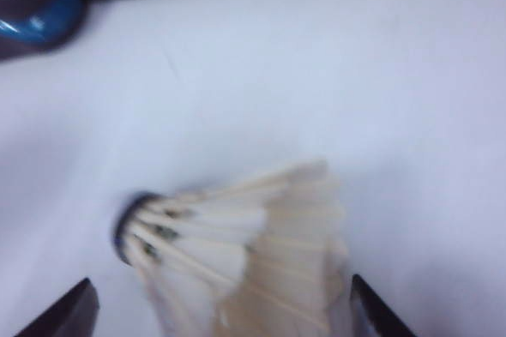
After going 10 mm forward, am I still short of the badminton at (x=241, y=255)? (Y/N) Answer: Y
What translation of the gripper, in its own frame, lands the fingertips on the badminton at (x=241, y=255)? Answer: 1 mm right, 29 mm down, 33 mm forward
